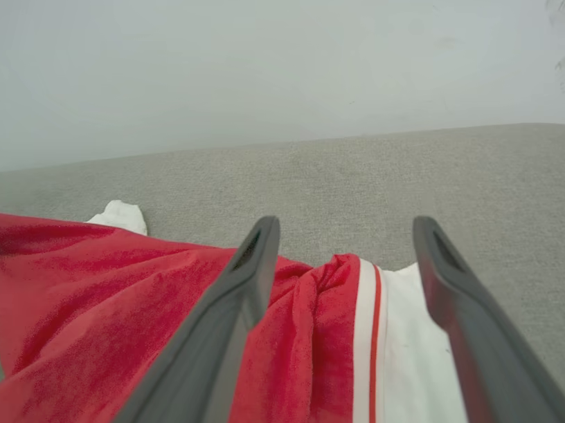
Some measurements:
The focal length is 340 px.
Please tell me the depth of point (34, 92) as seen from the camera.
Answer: 0.666m.
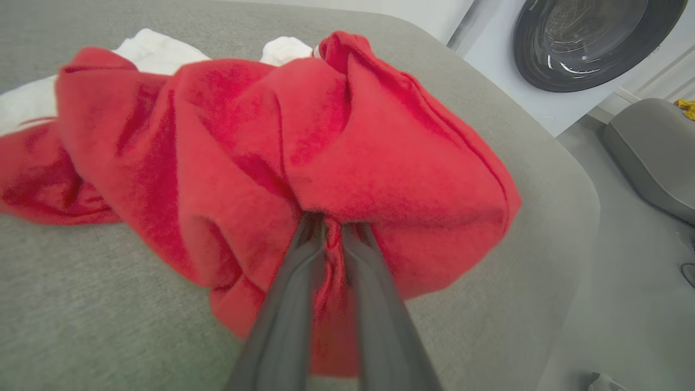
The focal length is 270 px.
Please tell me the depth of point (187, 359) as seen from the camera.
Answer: 0.109m.
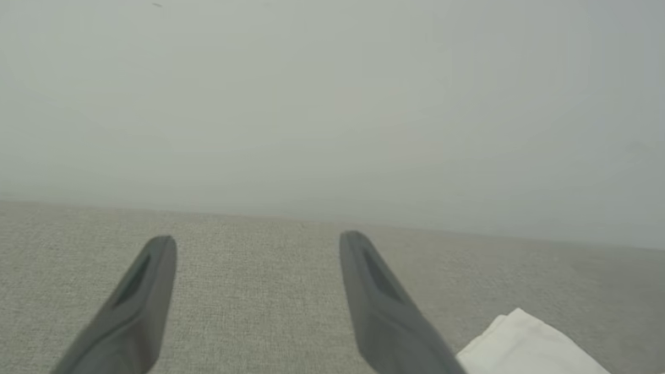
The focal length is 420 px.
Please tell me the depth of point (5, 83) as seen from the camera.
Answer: 0.441m.
